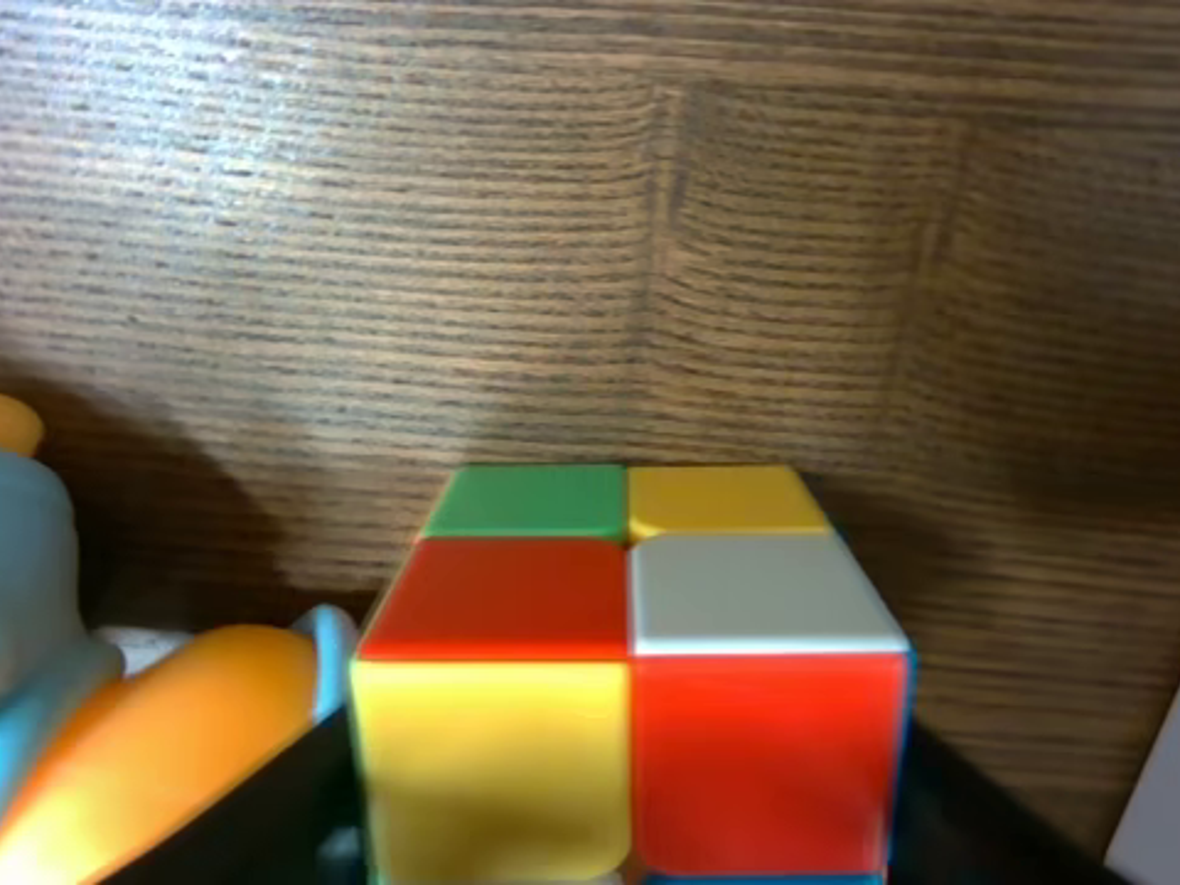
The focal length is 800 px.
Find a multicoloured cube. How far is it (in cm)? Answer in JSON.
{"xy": [635, 701], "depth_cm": 7.1}
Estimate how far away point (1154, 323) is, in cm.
11.2
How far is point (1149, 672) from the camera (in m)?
0.130
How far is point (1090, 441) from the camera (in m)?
0.118
